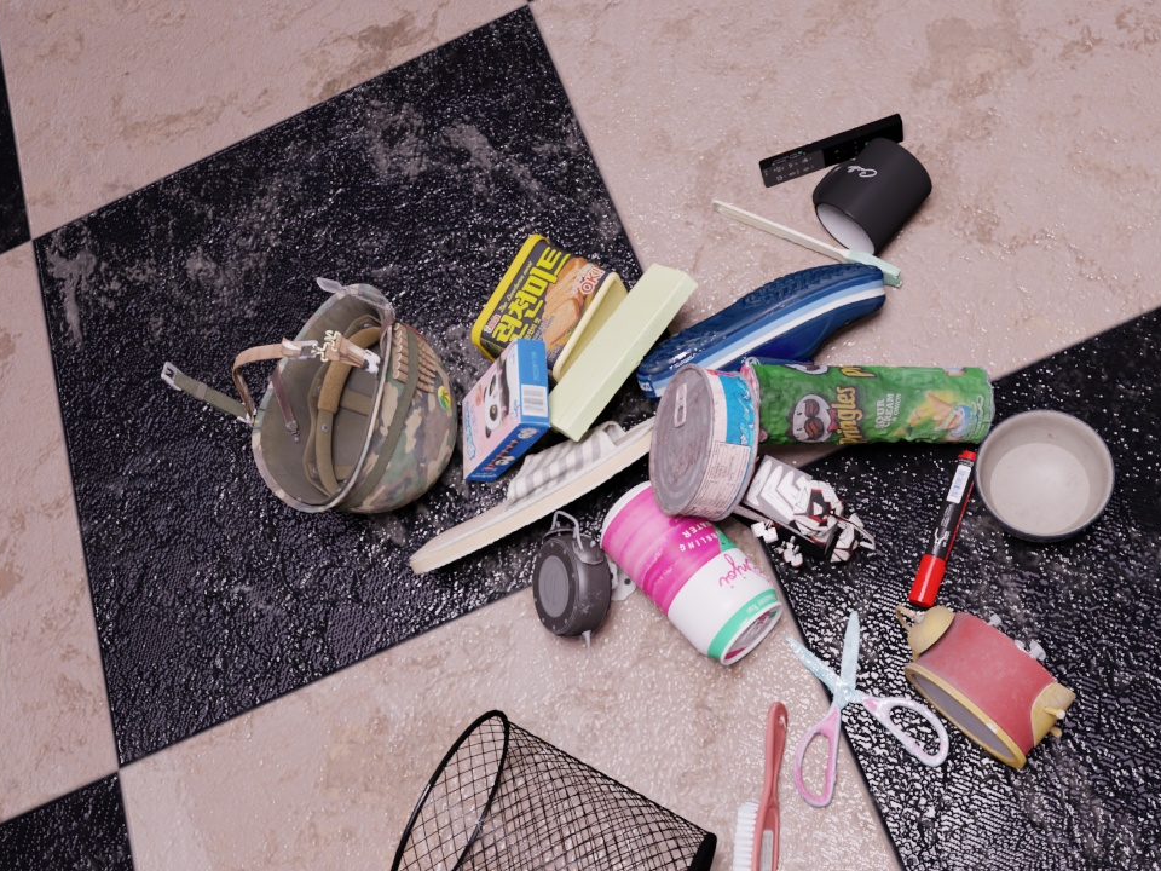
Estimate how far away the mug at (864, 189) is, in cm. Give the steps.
Edge pixels: (907, 150), (832, 237)
Real size across the line of sight ≈ 11.3 cm
Size in pixels = sqrt((907 - 832)^2 + (237 - 150)^2) = 115 px
Focal length ≈ 1110 px
Depth = focal length * real size / size in pixels = 1110 * 11.3 / 115 = 109.1 cm
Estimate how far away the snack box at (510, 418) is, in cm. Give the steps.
Edge pixels: (505, 348), (505, 472)
Real size across the line of sight ≈ 11.8 cm
Size in pixels = 472 - 348 = 124 px
Depth = focal length * real size / size in pixels = 1110 * 11.8 / 124 = 105.6 cm
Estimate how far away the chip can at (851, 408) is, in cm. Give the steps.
Edge pixels: (759, 403), (993, 403)
Real size across the line of sight ≈ 20.7 cm
Size in pixels = 993 - 759 = 234 px
Depth = focal length * real size / size in pixels = 1110 * 20.7 / 234 = 98.2 cm
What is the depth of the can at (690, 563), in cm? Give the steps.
Edge pixels: (621, 497), (760, 643)
Real size across the line of sight ≈ 18.0 cm
Size in pixels = sqrt((760 - 621)^2 + (643 - 497)^2) = 202 px
Depth = focal length * real size / size in pixels = 1110 * 18.0 / 202 = 98.9 cm
